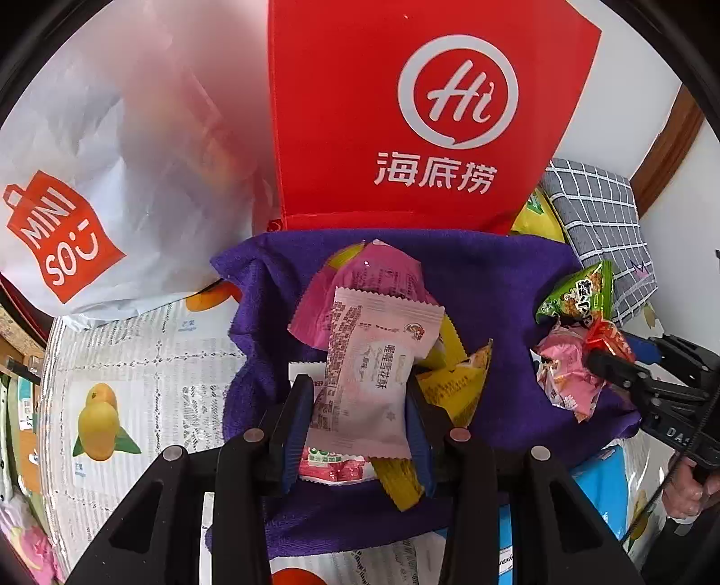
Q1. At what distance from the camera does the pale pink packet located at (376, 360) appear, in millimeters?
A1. 117 mm.

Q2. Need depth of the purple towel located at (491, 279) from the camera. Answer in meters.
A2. 0.239 m.

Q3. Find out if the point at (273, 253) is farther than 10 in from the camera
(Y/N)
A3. N.

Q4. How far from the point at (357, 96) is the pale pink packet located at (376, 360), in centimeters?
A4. 14.2 cm.

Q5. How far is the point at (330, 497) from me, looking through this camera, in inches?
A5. 5.3 in.

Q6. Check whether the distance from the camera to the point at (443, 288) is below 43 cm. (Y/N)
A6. Y.

